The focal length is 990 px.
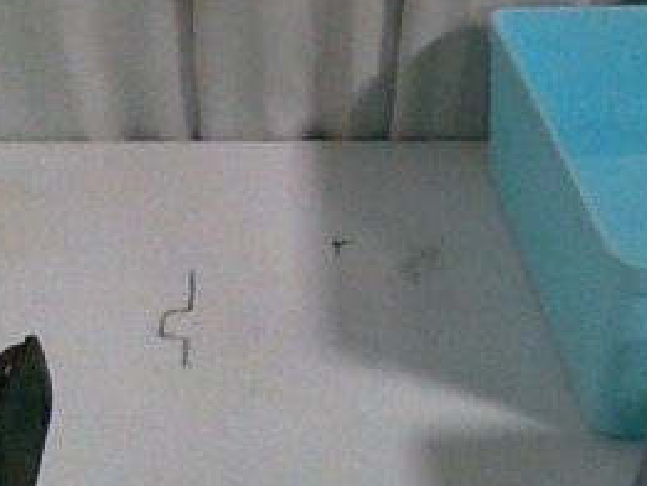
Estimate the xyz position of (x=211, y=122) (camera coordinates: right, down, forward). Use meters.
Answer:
(-0.069, -0.075, 0.609)

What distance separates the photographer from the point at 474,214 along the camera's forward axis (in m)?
0.56

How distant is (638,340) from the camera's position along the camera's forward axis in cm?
38.8

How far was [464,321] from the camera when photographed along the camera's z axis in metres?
0.49

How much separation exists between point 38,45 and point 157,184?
0.10 metres

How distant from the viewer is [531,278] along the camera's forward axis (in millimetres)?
502

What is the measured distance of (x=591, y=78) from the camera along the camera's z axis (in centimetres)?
57.1

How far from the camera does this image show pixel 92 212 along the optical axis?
559 millimetres

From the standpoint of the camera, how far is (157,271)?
51.9 cm

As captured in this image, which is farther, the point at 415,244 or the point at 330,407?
the point at 415,244

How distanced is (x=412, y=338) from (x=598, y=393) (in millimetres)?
97

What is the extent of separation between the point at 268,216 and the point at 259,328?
9.0 cm

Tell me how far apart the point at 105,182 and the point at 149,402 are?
0.18m

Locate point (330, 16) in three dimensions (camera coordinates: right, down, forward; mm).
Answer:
(4, -131, 562)

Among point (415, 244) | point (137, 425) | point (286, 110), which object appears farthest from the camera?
point (286, 110)

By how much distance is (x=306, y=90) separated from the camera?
0.60 meters

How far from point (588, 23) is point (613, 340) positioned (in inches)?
9.07

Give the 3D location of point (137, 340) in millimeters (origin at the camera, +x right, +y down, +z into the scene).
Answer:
(-88, 46, 479)

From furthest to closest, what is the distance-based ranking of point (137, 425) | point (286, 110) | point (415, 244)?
point (286, 110) → point (415, 244) → point (137, 425)

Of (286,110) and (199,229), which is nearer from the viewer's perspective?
(199,229)

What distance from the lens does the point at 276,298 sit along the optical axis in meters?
0.50

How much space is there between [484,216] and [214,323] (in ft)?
0.55
